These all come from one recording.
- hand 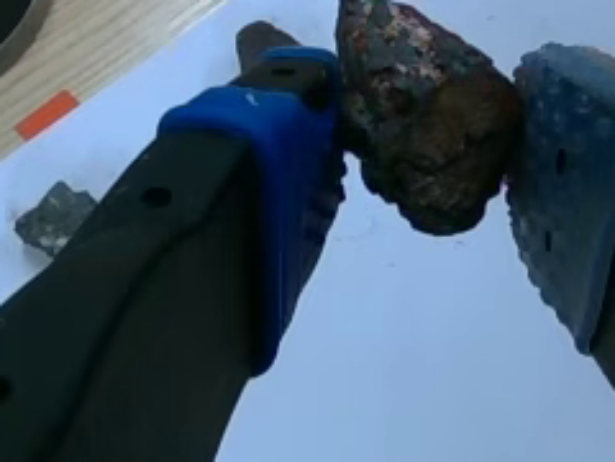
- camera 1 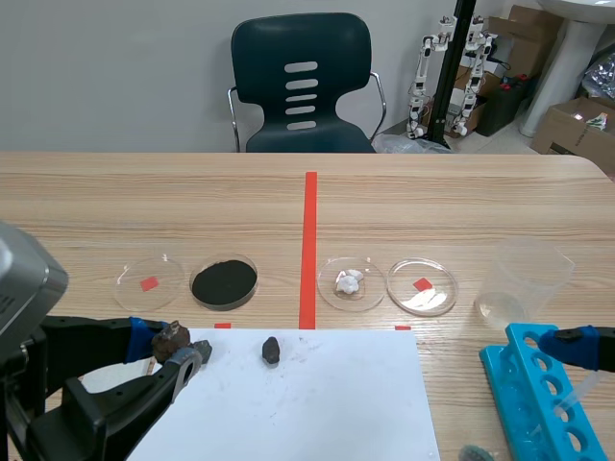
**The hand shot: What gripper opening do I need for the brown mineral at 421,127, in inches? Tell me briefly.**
I'd say 1.0 inches.

